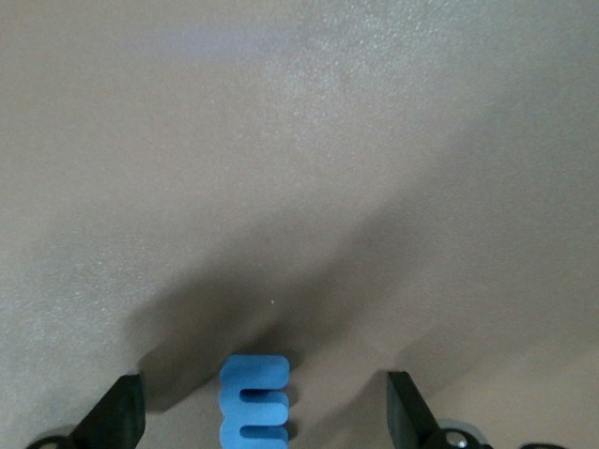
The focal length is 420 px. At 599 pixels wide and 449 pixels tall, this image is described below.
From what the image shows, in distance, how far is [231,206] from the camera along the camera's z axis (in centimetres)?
14.1

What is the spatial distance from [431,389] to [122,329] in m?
0.114

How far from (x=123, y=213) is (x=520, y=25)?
0.480 feet

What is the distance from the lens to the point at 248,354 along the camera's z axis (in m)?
0.148

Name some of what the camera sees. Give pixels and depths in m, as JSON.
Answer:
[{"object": "blue E-shaped letter", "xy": [256, 406], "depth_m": 0.142}]

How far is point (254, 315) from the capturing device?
146mm

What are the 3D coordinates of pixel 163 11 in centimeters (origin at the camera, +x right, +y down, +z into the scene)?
(-4.4, -6.9, 13.3)

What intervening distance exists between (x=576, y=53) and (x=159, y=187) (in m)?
0.145

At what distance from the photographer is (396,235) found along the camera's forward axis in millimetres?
144

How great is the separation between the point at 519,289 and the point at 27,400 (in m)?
0.183

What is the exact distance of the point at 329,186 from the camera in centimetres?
14.1

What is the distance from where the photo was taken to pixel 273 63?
0.136 metres

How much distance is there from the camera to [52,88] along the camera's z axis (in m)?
0.136

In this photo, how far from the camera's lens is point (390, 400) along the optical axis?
0.140 m

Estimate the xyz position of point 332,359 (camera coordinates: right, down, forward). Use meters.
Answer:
(0.012, 0.049, 0.149)
